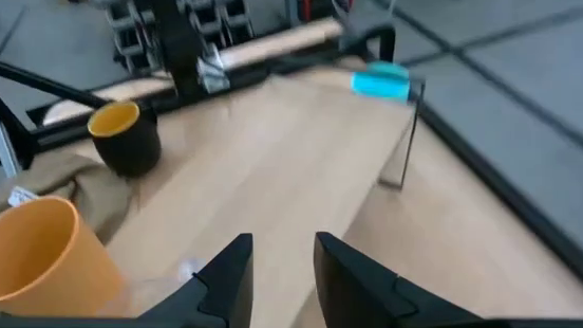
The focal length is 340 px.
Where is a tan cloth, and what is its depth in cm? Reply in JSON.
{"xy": [63, 175], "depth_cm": 60.7}
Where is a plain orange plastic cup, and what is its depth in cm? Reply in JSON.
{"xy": [63, 276], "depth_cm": 21.3}
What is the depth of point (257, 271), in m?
0.291
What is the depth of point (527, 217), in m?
0.417
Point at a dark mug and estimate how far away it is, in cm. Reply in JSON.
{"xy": [123, 123], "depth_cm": 58.8}
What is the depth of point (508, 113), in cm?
164.8
